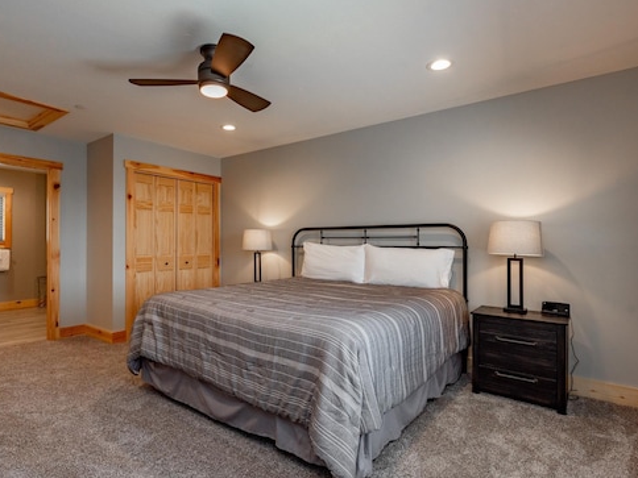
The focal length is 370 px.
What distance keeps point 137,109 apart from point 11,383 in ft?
8.81

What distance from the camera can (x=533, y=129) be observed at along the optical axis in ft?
10.7

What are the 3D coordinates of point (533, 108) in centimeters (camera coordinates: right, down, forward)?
(182, -112, 326)

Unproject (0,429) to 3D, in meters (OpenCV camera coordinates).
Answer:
(-2.02, 1.21, 2.26)

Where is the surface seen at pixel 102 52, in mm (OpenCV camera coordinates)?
(-1494, -1288, 2455)

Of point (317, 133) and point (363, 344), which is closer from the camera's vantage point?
point (363, 344)

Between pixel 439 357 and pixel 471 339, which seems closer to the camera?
pixel 439 357

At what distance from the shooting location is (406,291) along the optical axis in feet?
10.5

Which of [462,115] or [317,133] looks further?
[317,133]

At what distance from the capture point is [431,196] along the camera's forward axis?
3.80m

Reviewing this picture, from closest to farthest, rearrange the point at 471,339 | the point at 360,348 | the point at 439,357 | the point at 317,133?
the point at 360,348
the point at 439,357
the point at 471,339
the point at 317,133

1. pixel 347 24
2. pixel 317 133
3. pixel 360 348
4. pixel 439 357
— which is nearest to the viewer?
pixel 360 348

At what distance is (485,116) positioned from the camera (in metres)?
3.48

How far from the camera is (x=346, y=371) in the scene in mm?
1798

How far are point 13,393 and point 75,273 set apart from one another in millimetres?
2129

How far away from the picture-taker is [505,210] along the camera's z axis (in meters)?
3.40

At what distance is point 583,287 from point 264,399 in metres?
2.64

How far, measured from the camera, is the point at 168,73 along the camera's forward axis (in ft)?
9.17

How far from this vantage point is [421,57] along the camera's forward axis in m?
2.66

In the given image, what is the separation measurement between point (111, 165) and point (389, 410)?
4138 millimetres

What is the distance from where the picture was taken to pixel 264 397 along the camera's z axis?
2.07 metres

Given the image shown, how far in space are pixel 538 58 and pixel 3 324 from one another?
7004 millimetres

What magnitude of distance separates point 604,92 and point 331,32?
7.33ft
